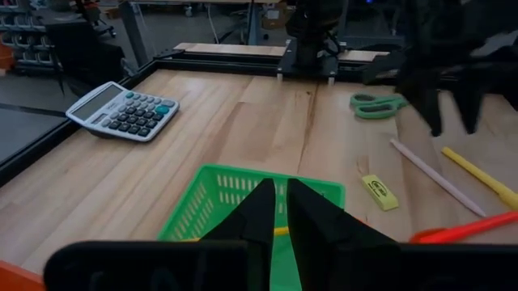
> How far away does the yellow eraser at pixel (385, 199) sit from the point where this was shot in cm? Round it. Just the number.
30
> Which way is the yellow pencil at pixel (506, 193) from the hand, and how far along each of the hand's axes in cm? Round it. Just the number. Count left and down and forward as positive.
(-27, +9, +16)
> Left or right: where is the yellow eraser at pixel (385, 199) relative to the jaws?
right
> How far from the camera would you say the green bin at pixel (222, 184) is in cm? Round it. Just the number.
29
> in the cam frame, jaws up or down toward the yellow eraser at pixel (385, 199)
down
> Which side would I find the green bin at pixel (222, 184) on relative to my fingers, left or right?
left
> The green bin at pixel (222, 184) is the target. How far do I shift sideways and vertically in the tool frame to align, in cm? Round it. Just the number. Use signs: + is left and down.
(+5, +8)
